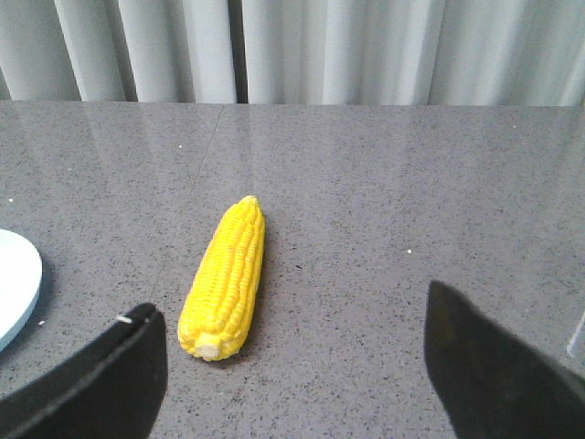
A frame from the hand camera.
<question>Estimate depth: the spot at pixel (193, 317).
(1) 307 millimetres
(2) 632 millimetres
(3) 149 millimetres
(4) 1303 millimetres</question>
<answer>1</answer>
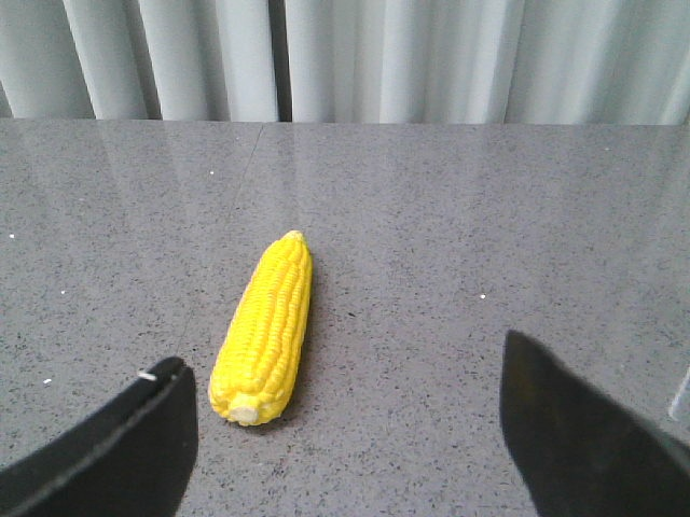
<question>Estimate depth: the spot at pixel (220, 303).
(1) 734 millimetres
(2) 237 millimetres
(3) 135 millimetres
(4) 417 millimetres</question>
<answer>4</answer>
